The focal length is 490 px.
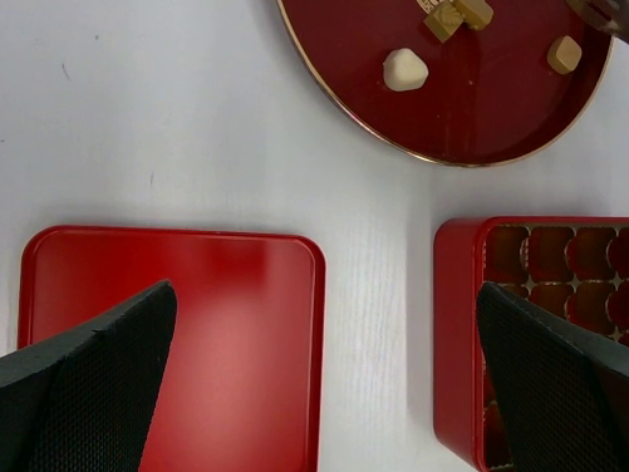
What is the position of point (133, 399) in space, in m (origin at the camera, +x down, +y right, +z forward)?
(0.039, -0.043, 0.120)

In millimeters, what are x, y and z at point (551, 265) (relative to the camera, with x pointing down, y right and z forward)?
(22, 178, 361)

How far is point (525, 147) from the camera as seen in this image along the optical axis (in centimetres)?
38.4

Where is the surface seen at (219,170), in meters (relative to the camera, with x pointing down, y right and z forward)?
(-0.044, -0.063, 0.331)

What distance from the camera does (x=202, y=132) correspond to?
12.89 inches

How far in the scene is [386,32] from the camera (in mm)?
363

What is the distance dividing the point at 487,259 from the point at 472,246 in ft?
0.06

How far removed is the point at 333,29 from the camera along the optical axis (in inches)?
13.76

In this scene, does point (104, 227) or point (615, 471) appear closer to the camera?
point (615, 471)

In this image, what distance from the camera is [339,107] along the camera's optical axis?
0.33 meters

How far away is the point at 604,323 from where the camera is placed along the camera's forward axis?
1.230 feet

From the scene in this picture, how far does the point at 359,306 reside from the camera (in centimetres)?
36.1

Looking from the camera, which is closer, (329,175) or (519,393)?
(519,393)

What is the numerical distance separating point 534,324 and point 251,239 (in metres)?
0.25

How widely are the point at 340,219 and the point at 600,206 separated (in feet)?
0.82

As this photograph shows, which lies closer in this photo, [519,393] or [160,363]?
[519,393]

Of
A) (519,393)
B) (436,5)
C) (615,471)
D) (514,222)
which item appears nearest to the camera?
(615,471)

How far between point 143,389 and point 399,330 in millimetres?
270

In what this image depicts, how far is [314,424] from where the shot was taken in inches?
13.79

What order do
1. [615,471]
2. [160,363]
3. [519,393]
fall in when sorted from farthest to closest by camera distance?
[160,363], [519,393], [615,471]

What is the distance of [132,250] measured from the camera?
31.4cm

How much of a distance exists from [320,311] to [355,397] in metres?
0.07

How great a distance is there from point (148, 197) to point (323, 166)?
0.392 feet
